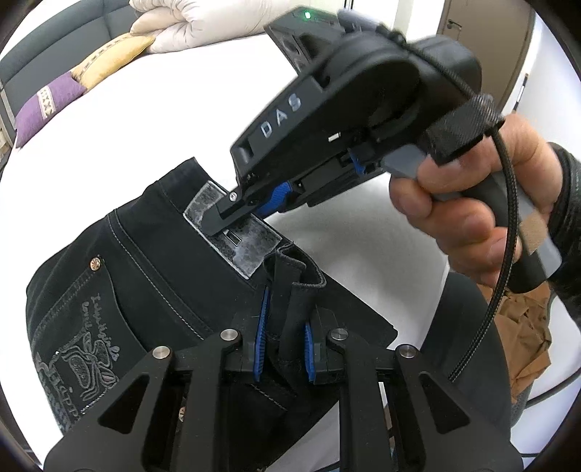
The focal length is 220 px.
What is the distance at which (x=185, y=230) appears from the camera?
14.3 centimetres

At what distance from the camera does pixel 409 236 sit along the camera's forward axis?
19.2cm

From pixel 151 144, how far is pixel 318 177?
27.2 cm

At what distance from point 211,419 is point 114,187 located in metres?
0.287

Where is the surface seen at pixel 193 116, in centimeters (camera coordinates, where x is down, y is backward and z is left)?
(-18.6, -29.9, 14.7)

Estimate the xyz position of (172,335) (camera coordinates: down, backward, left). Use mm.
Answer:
(63, -115, 70)

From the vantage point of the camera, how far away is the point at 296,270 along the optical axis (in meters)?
0.093

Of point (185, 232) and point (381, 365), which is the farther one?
point (185, 232)

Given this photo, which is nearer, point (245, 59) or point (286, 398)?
point (286, 398)

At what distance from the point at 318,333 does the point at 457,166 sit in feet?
0.277

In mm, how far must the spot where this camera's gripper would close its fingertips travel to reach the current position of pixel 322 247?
64

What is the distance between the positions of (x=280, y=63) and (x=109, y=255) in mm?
552

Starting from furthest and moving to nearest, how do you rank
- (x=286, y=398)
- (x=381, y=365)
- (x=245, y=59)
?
(x=245, y=59), (x=286, y=398), (x=381, y=365)

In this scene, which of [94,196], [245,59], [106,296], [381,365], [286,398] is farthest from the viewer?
[245,59]

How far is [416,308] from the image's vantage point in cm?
15.3

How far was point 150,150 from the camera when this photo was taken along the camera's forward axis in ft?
0.837

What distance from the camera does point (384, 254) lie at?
180 millimetres

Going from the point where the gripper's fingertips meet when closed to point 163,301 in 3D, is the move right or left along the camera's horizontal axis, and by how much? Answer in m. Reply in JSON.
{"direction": "left", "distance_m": 0.078}

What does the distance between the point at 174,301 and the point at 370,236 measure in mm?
165

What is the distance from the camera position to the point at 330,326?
0.082 m

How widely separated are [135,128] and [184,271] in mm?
325

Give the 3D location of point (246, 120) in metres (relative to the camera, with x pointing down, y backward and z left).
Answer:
(-0.161, -0.286, 0.056)

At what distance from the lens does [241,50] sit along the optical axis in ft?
1.763

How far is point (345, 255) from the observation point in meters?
0.179

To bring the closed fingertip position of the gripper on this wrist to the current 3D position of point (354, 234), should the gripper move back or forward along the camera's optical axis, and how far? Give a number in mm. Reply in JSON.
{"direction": "forward", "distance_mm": 59}

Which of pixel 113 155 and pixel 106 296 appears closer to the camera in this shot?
pixel 106 296

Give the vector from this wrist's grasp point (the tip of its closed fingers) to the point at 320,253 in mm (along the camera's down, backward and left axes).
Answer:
(-19, -49, -28)
